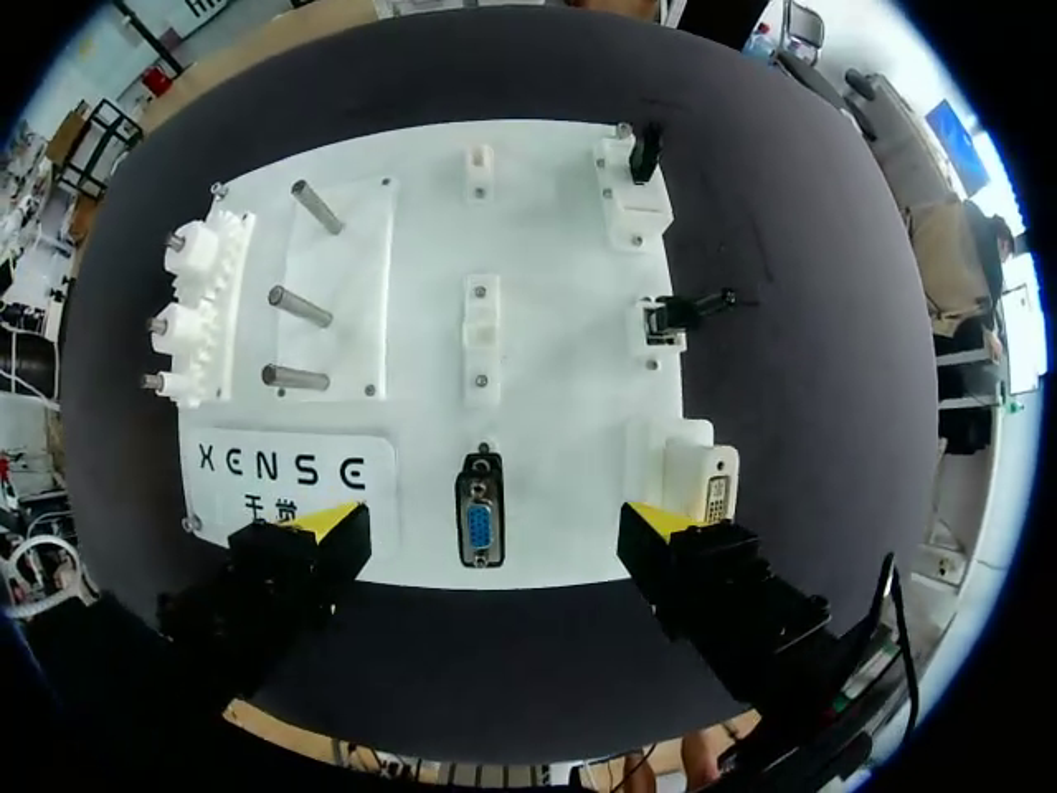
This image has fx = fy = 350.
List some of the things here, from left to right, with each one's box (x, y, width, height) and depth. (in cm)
1. white plastic board: [180, 121, 502, 467], 16.0 cm
2. metal peg: [261, 363, 69, 29], 10.5 cm
3. metal peg: [268, 286, 66, 43], 10.7 cm
4. metal peg: [291, 180, 54, 55], 11.1 cm
5. white plastic bracket: [462, 274, 40, 132], 15.3 cm
6. white plastic bracket: [466, 144, 28, 61], 14.9 cm
7. white plastic bracket: [593, 135, 81, 116], 14.2 cm
8. white plastic bracket: [626, 299, 61, 69], 14.4 cm

